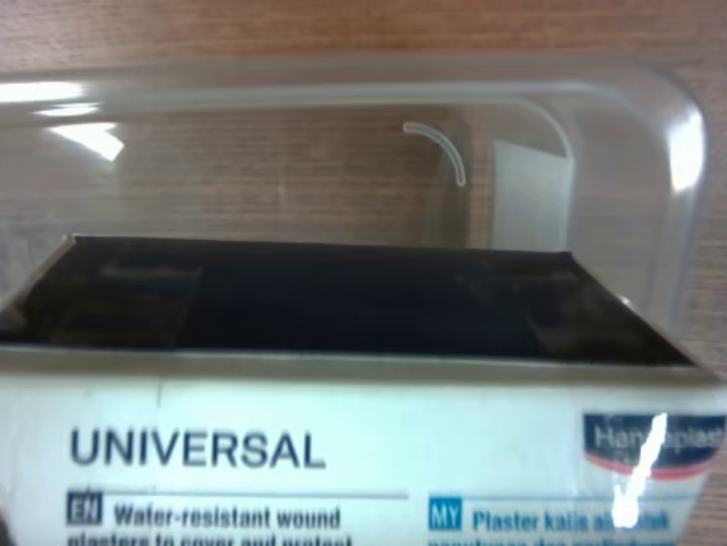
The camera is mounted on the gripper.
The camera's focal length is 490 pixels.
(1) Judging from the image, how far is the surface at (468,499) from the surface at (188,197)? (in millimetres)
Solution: 158 millimetres.
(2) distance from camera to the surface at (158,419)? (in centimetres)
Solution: 6.0 centimetres.
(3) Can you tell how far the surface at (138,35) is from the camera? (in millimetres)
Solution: 166 millimetres.
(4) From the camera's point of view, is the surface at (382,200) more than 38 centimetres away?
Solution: No.
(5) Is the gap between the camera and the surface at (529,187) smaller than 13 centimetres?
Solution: No.
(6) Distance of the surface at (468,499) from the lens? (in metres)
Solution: 0.064 metres.
